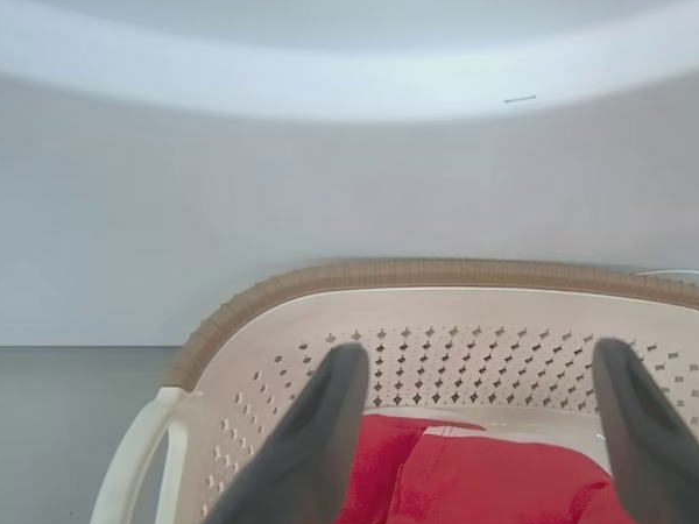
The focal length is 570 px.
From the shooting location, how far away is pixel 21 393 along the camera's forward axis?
0.361 meters

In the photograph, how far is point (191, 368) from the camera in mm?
248

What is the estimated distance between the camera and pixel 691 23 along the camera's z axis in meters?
0.165

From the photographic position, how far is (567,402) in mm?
343

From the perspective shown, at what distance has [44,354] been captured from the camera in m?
0.369

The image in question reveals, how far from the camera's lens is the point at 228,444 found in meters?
0.282

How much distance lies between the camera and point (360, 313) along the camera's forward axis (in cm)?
31.1
